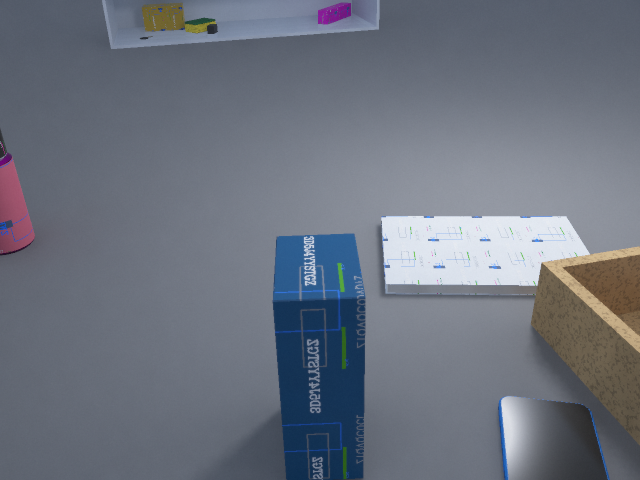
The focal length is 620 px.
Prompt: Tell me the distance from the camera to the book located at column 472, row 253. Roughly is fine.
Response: 739 millimetres.

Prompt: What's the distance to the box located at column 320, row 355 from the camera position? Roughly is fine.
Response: 415 millimetres.

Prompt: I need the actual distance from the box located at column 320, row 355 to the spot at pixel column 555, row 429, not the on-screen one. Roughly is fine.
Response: 225 millimetres.

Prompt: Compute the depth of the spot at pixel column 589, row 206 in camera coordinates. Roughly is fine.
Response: 870 millimetres.

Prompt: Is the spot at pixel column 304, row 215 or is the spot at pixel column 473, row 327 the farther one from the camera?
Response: The spot at pixel column 304, row 215.

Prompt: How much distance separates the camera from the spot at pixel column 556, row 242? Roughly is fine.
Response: 757 millimetres.

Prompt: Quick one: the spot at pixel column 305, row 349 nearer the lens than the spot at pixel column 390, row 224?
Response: Yes.

